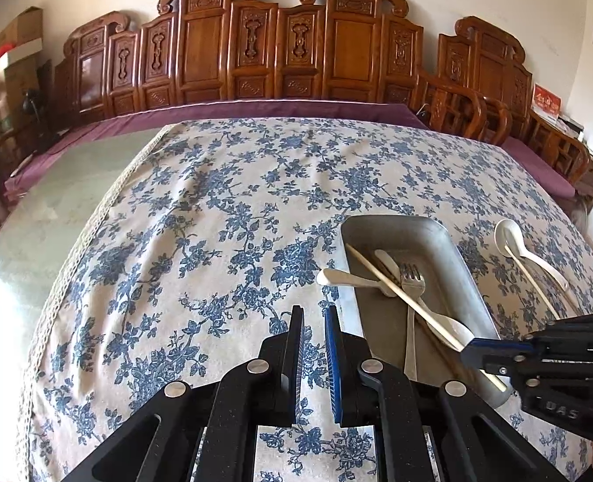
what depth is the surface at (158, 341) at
Around 22.1 centimetres.
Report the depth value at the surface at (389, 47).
Around 99.2 centimetres.
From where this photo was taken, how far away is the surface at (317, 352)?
Around 22.2 centimetres.
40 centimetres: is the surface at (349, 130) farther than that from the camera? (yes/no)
Yes.
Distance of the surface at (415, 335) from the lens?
Around 23.1 centimetres.
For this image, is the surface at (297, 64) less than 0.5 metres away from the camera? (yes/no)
No.
